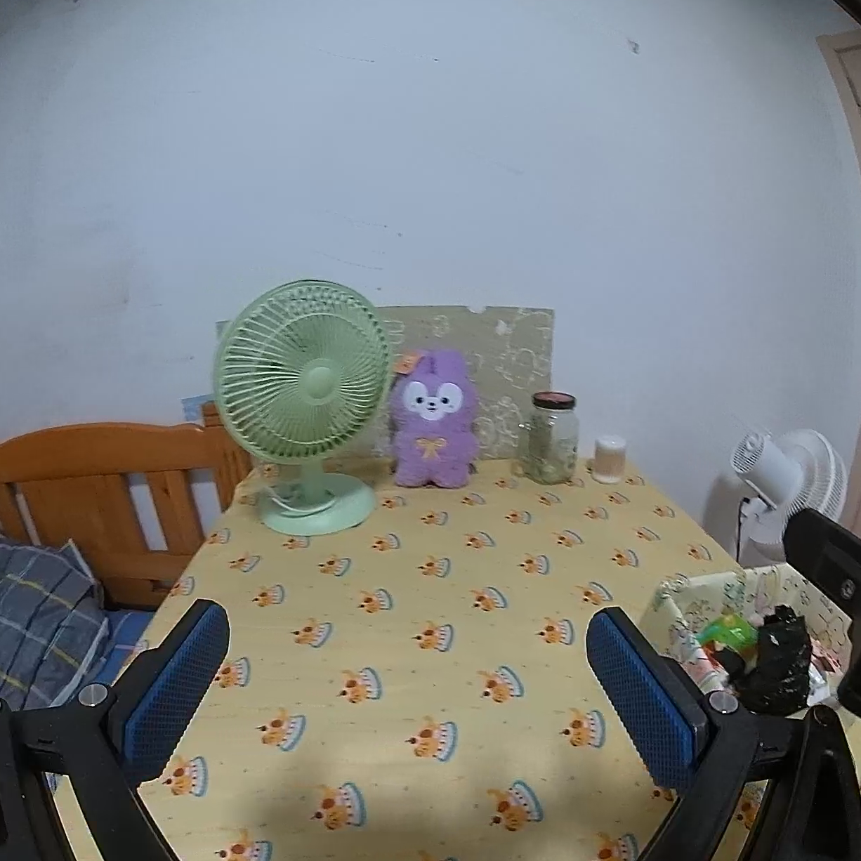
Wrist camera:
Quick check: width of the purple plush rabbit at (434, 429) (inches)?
5.3 in or so.

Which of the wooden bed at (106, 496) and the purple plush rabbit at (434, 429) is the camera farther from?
The wooden bed, I'd say.

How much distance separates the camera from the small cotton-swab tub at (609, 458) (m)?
Roughly 0.669 m from the viewpoint.

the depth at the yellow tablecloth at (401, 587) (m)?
The yellow tablecloth at (401, 587) sits about 0.461 m away.

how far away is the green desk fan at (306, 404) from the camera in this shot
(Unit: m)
0.460 m, roughly.

